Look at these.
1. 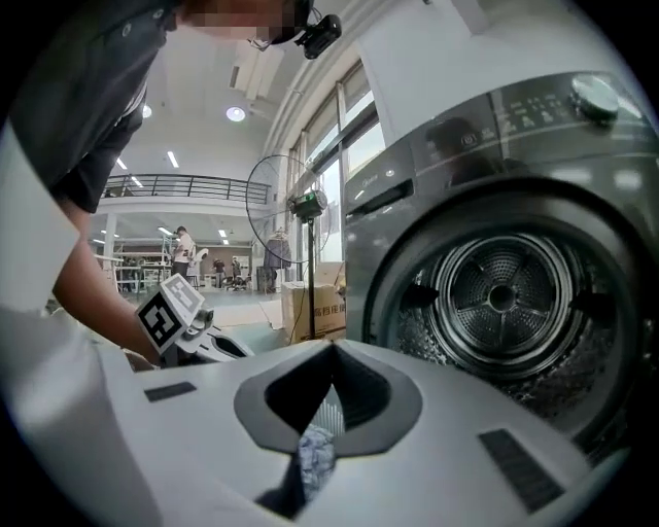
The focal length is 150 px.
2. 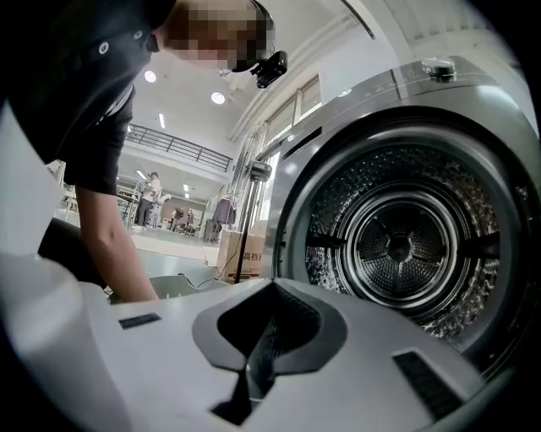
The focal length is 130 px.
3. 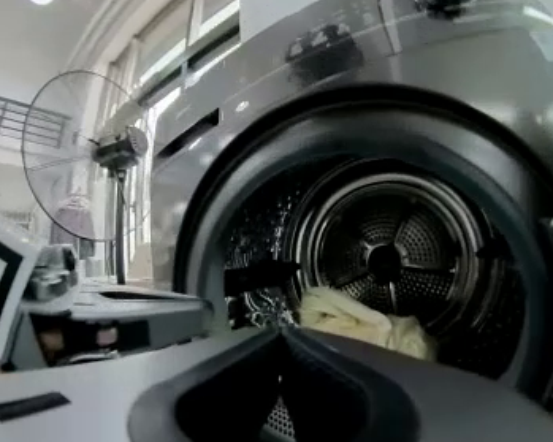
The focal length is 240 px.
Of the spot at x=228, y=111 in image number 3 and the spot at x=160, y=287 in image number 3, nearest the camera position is the spot at x=228, y=111 in image number 3.
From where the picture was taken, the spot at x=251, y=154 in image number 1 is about 3.89 m away.
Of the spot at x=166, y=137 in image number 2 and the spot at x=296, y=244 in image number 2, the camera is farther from the spot at x=166, y=137 in image number 2.
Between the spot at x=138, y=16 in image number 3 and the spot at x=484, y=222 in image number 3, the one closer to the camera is the spot at x=484, y=222 in image number 3.
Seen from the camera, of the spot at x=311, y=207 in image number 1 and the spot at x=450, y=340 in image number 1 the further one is the spot at x=311, y=207 in image number 1.
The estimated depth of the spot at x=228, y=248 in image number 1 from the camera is 4.76 m.
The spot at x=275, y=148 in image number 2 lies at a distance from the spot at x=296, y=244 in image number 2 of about 2.93 m.
